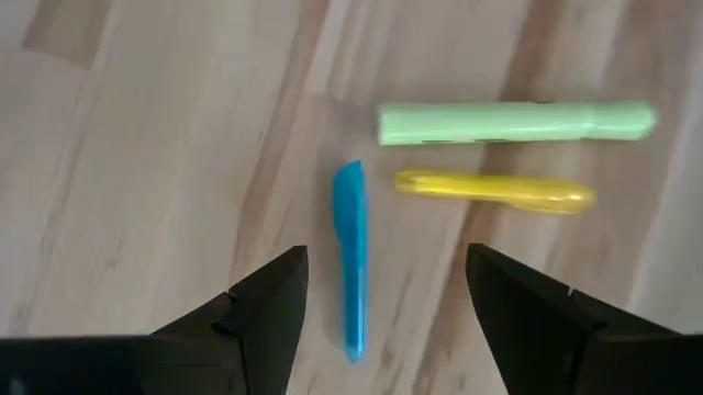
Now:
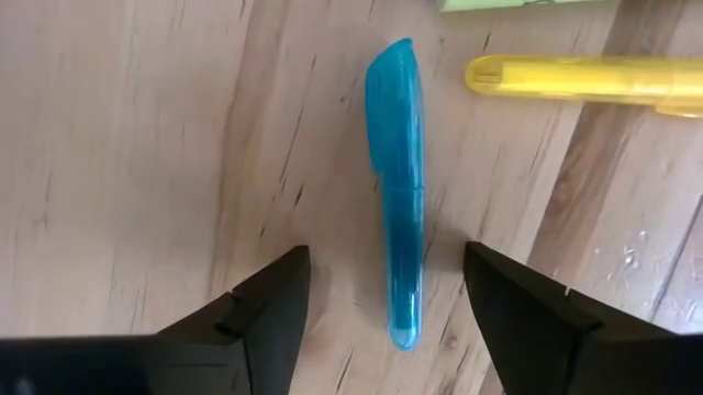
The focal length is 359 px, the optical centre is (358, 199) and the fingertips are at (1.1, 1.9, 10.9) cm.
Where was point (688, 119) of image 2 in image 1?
[531, 211]
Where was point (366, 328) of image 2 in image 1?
[329, 347]
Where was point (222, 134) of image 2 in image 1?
[239, 216]
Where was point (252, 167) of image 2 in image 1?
[254, 240]
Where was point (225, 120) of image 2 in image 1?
[242, 207]
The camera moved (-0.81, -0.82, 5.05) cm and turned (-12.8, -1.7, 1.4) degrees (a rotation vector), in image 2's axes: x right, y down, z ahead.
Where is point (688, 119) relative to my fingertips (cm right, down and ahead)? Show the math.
Same point in image 1: (531, 211)
Lens distortion: small
Corrected for the turn = (531, 211) rotated by (12.8, 1.7, -1.4) degrees = (547, 125)
Parallax in x = 547 - 688 = -141 px
Pixels from centre = 547 - 358 = 189 px
Depth = (focal length · move right - pixels from centre · move ahead) / parallax = (359 · (-0.81) - 189 · 5.05) / (-141) = (-290.79 - 954.45) / (-141) = -1245.24 / (-141) = 8.8 cm
Right of the camera = (x - centre x) · depth / focal length = (688 - 358) · 8.8 / 359 = 8.1 cm
Down from the camera = (y - centre y) · depth / focal length = (119 - 199) · 8.8 / 359 = -2.0 cm
From the fingertips = (right, down, depth) - fingertips = (8.1, -2.0, 8.8) - (1.1, 1.9, 10.9) = (7.0, -3.9, -2.1) cm
Is that point where the fingertips would close? no
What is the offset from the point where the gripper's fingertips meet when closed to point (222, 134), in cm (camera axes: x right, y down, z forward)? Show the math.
Same point in image 1: (239, 216)
Lens distortion: small
Corrected for the turn = (239, 216) rotated by (12.8, 1.7, -1.4) degrees = (249, 138)
Parallax in x = 249 - 222 = 27 px
Pixels from centre = 249 - 358 = -109 px
Depth = (focal length · move right - pixels from centre · move ahead) / parallax = (359 · (-0.81) - (-109) · 5.05) / 27 = (-290.79 - (-550.45)) / 27 = 259.66 / 27 = 9.6 cm
Right of the camera = (x - centre x) · depth / focal length = (222 - 358) · 9.6 / 359 = -3.6 cm
Down from the camera = (y - centre y) · depth / focal length = (134 - 199) · 9.6 / 359 = -1.7 cm
From the fingertips = (right, down, depth) - fingertips = (-3.6, -1.7, 9.6) - (1.1, 1.9, 10.9) = (-4.7, -3.6, -1.3) cm
Is that point where the fingertips would close? no
